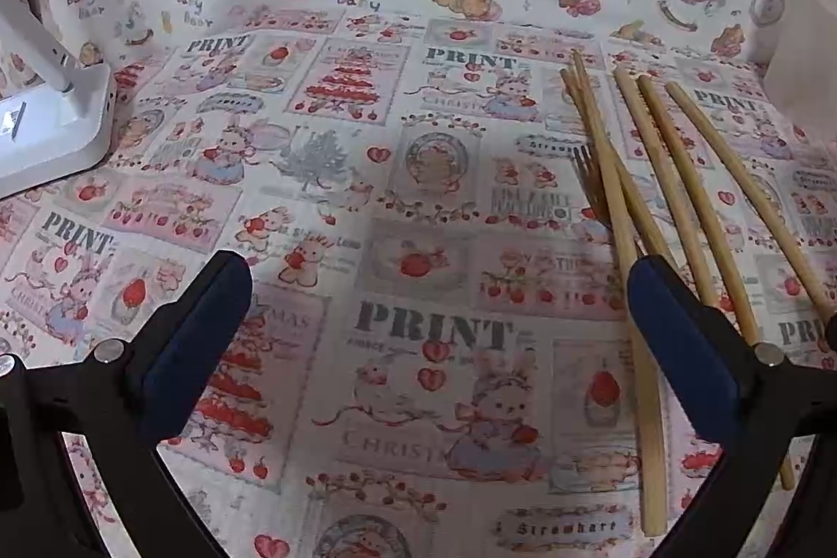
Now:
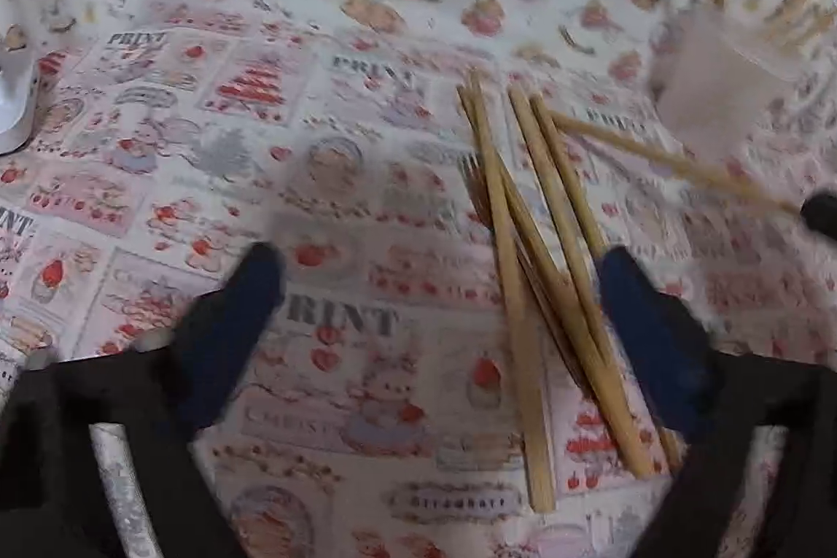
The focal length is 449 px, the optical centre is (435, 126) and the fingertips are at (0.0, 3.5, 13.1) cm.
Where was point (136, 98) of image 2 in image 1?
[219, 105]
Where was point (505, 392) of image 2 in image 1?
[624, 406]
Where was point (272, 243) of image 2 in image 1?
[372, 252]
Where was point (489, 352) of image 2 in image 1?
[607, 364]
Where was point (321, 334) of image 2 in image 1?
[428, 350]
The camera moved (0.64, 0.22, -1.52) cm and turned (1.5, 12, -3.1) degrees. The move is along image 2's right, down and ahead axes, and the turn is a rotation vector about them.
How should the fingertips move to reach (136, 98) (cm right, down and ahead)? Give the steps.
Same point in image 1: (219, 105)
Lens distortion: too large to triangulate
Depth by eye ≈ 20.8 cm
Right of the camera ≈ -16.5 cm
Down from the camera ≈ -1.5 cm
From the fingertips = (right, down, depth) - fingertips = (-16.5, -1.5, 20.8) - (0.0, 3.5, 13.1) = (-16.5, -5.0, 7.7) cm
Would the fingertips close on that exact spot? no
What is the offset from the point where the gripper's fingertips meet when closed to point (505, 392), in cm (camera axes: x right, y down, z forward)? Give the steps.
Same point in image 1: (624, 406)
Lens distortion: too large to triangulate
Depth by eye ≈ 14.2 cm
Right of the camera ≈ 2.6 cm
Down from the camera ≈ 9.7 cm
From the fingertips = (right, down, depth) - fingertips = (2.6, 9.7, 14.2) - (0.0, 3.5, 13.1) = (2.6, 6.2, 1.1) cm
Would the fingertips close on that exact spot? no
